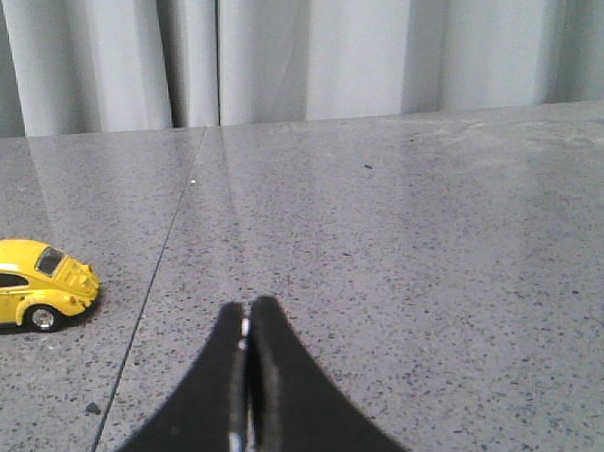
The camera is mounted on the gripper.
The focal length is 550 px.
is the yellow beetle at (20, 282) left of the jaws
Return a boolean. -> True
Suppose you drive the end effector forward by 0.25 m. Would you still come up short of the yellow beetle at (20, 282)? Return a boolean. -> False
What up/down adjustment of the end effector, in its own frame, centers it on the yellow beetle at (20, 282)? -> 0.078 m down
